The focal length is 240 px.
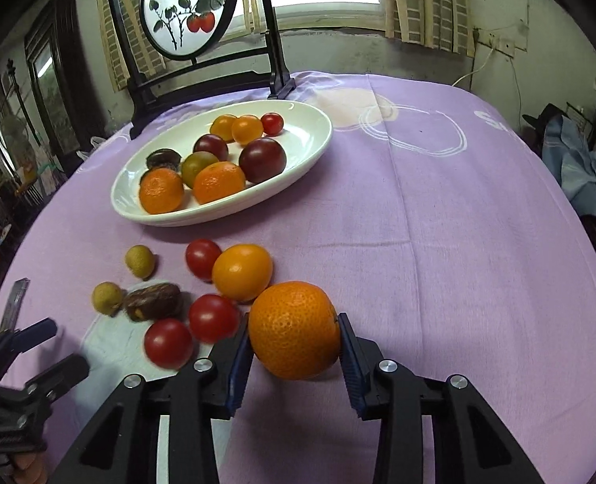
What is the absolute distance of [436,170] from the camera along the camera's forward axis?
21.1 centimetres

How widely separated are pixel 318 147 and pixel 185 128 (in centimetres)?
22.5

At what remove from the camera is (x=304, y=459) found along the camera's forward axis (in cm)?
8.7

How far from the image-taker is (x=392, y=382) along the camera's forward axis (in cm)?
6.4

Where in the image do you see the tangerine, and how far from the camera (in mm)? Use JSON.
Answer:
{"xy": [294, 330], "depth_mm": 89}

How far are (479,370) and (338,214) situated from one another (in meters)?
0.152

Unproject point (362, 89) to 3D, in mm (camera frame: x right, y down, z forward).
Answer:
(112, -268, 356)

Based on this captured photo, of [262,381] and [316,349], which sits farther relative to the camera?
[262,381]

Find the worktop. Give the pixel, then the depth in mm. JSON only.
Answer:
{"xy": [453, 246], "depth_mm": 157}

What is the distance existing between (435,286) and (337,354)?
0.289 feet

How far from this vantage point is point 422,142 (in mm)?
243

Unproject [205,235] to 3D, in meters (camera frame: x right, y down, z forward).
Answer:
(-0.077, -0.006, 0.192)

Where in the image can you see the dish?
(315,147)

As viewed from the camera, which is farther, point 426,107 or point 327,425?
point 426,107

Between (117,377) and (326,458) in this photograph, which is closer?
(326,458)

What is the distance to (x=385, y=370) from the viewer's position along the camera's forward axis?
0.070m

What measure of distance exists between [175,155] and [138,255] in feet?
0.451

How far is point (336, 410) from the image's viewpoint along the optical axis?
0.103m

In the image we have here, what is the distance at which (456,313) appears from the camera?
12.5 cm

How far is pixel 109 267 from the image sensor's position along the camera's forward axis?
0.185 m
